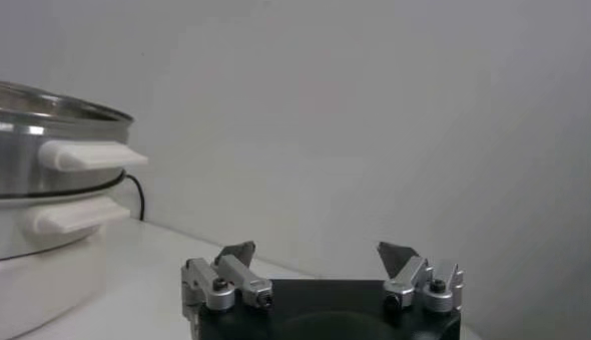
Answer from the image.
pixel (399, 178) depth value (mm): 560
distance camera to pixel (87, 36) (mm): 665
distance camera to pixel (389, 300) (mm): 147
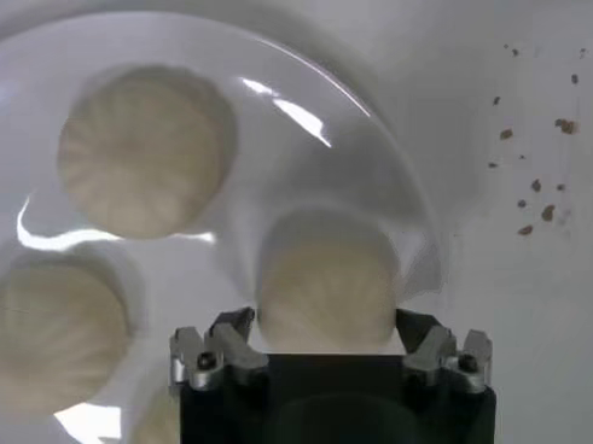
pixel (40, 340) depth value (mm): 192
distance camera to pixel (278, 33) (mm): 227
distance camera to pixel (387, 386) (mm): 145
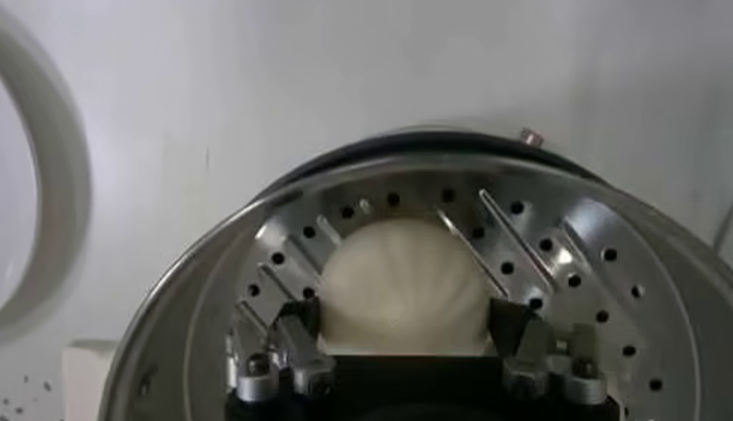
pixel (311, 391) depth value (mm): 149
distance camera to pixel (282, 86) (mm): 391
distance camera to pixel (699, 272) (mm): 177
